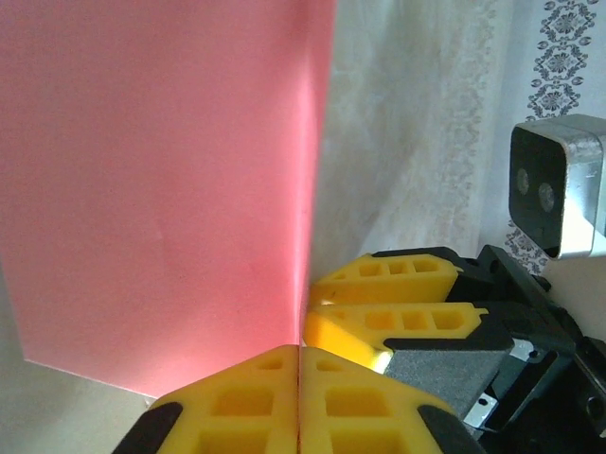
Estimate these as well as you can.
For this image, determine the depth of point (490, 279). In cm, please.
15.7cm.
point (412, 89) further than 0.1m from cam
Yes.
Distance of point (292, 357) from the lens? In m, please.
0.083m.
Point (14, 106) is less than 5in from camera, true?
Yes.
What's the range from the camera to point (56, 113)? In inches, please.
2.7in.
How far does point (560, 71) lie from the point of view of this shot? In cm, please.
59.7cm.
